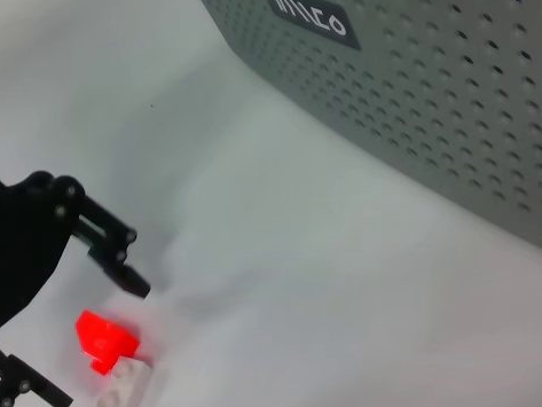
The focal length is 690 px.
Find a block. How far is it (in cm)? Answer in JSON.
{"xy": [109, 342], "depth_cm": 34.0}
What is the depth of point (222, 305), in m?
0.338
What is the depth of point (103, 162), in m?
0.447
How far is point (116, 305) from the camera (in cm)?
37.1
